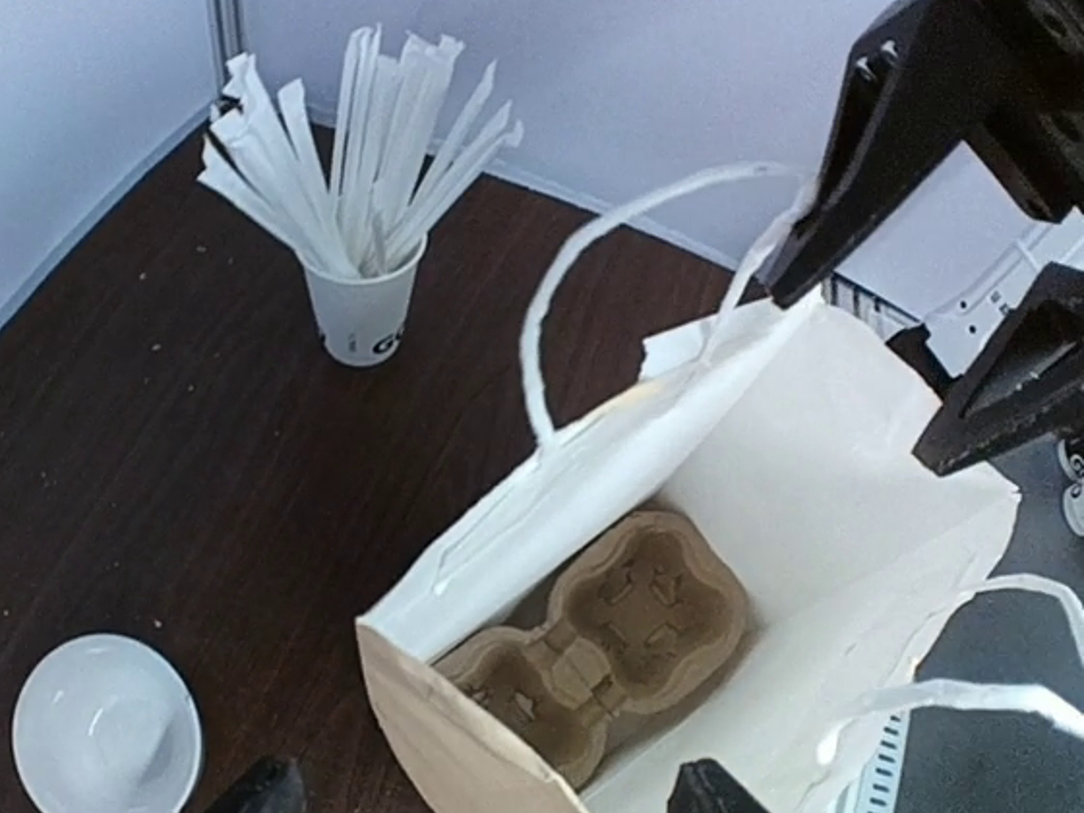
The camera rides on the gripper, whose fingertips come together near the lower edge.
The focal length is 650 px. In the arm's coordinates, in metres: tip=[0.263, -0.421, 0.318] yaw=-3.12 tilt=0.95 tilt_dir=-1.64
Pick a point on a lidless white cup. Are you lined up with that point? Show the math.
Lidless white cup: at (359, 312)
Spot straight below the gripper: (426, 796)
Offset right in the picture ~ -0.061 m
Offset up in the picture ~ 0.295 m
Picture right, in the arm's axes = (cos(yaw), sin(yaw)) = (cos(-3.12), sin(-3.12)) = (-1.000, -0.022)
Picture up, in the arm's axes = (-sin(yaw), cos(yaw)) = (0.022, -1.000)
Move = offset right * picture right + offset up * picture up = -0.061 * (-1.000, -0.022) + 0.295 * (0.022, -1.000) = (0.067, -0.294) m
Target = tip + move = (0.263, -0.421) + (0.067, -0.294) = (0.330, -0.715) m
Distance to move = sqrt(0.067**2 + (-0.294)**2) = 0.302 m
Lined up (within 0.02 m)? 0.302 >= 0.02, so no
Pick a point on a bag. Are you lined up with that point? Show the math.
Bag: at (767, 424)
Spot straight below the gripper: (426, 796)
Offset right in the picture ~ 0.143 m
Offset up in the picture ~ 0.154 m
Picture right, in the arm's axes = (cos(yaw), sin(yaw)) = (cos(-3.12), sin(-3.12)) = (-1.000, -0.022)
Picture up, in the arm's axes = (-sin(yaw), cos(yaw)) = (0.022, -1.000)
Move = offset right * picture right + offset up * picture up = 0.143 * (-1.000, -0.022) + 0.154 * (0.022, -1.000) = (-0.140, -0.157) m
Target = tip + move = (0.263, -0.421) + (-0.140, -0.157) = (0.123, -0.578) m
Distance to move = sqrt((-0.140)**2 + (-0.157)**2) = 0.210 m
Lined up (within 0.02 m)? 0.210 >= 0.02, so no
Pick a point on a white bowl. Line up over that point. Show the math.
White bowl: at (105, 719)
Spot straight below the gripper: (426, 796)
Offset right in the picture ~ -0.199 m
Offset up in the picture ~ 0.025 m
Picture right, in the arm's axes = (cos(yaw), sin(yaw)) = (cos(-3.12), sin(-3.12)) = (-1.000, -0.022)
Picture up, in the arm's axes = (-sin(yaw), cos(yaw)) = (0.022, -1.000)
Move = offset right * picture right + offset up * picture up = -0.199 * (-1.000, -0.022) + 0.025 * (0.022, -1.000) = (0.200, -0.021) m
Target = tip + move = (0.263, -0.421) + (0.200, -0.021) = (0.463, -0.442) m
Distance to move = sqrt(0.200**2 + (-0.021)**2) = 0.201 m
Lined up before the move (within 0.02 m)? 0.201 >= 0.02, so no
